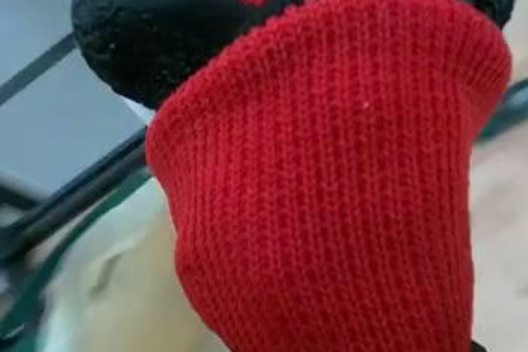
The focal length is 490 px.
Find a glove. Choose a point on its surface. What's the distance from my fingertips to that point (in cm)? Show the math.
Where the fingertips would meet: pixel (339, 309), depth ≈ 11.0 cm
Glove: pixel (312, 135), depth ≈ 6.2 cm
Ahead = object depth - fingertip depth = 6.2 - 11.0 = -4.8 cm
Right of the fingertips ≈ -0.8 cm
Down from the fingertips ≈ -3.0 cm
Distance = sqrt(ahead^2 + right^2 + down^2) = sqrt((-4.8)^2 + (-0.8)^2 + (-3.0)^2) = 5.7 cm
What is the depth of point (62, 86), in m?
1.613
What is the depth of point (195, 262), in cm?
6.9
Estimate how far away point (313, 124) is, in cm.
6.2
